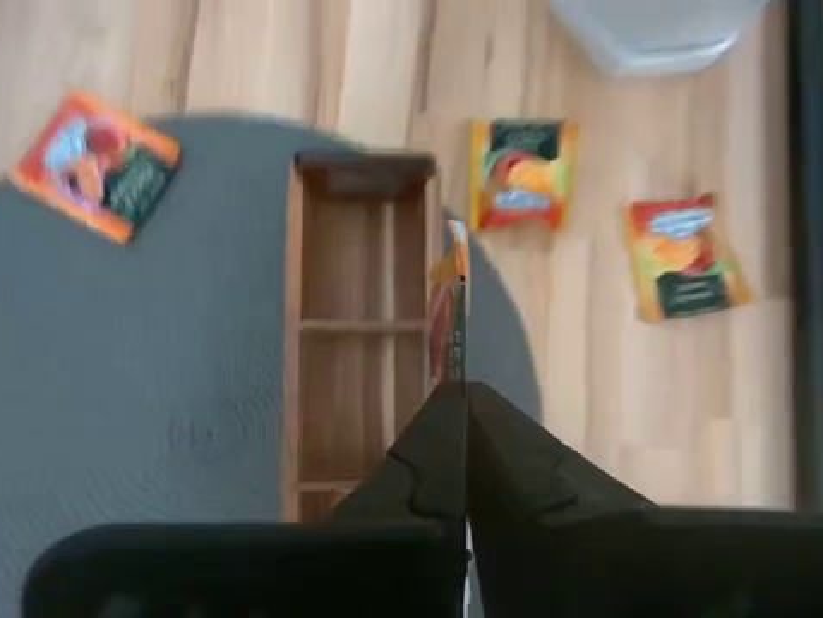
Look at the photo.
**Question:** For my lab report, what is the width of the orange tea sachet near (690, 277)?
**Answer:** Approximately 5.8 cm

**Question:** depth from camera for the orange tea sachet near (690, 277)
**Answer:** Approximately 33.9 cm

